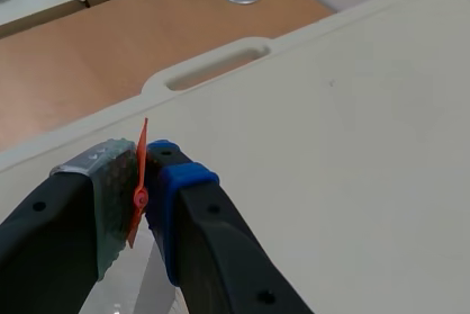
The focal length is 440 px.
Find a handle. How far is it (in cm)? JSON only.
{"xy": [193, 71], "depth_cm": 39.2}
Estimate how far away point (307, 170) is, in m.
0.32
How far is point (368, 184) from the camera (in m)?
0.31
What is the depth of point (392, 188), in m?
0.30
